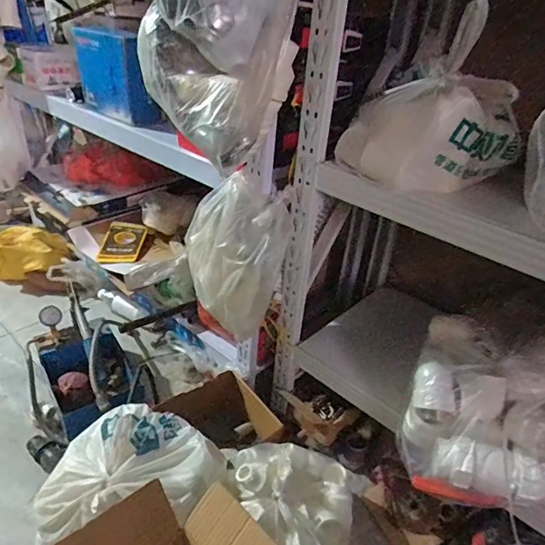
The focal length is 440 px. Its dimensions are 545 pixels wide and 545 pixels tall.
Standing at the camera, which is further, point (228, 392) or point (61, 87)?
point (61, 87)

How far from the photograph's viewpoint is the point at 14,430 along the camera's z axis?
1.028 metres

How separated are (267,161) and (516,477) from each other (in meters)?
0.675

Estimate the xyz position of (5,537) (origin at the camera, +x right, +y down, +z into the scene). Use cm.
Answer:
(-51.1, 50.8, 84.0)

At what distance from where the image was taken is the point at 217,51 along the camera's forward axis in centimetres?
60.1

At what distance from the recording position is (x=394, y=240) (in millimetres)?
1187

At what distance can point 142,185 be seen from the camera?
61.68 inches

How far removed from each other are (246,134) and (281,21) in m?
0.155

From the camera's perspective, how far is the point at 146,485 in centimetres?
70.3

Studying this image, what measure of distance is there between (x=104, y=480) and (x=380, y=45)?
1.045 metres

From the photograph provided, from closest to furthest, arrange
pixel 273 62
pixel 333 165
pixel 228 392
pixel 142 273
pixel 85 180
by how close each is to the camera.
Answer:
1. pixel 273 62
2. pixel 333 165
3. pixel 228 392
4. pixel 142 273
5. pixel 85 180

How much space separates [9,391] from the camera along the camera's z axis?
3.769ft

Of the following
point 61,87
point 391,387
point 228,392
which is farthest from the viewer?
point 61,87

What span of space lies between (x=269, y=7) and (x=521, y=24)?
367 millimetres

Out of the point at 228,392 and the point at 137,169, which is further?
the point at 137,169

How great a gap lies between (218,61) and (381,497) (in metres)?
0.923

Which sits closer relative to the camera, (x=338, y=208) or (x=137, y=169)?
(x=338, y=208)

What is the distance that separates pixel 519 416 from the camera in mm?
732

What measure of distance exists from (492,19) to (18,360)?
1377 millimetres

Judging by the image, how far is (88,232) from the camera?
54.97 inches

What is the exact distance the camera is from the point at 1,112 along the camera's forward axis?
5.060 ft

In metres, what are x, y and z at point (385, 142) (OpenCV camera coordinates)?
(0.174, -0.201, 0.671)

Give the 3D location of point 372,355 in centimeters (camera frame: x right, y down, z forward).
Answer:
(22.3, 18.5, 96.1)
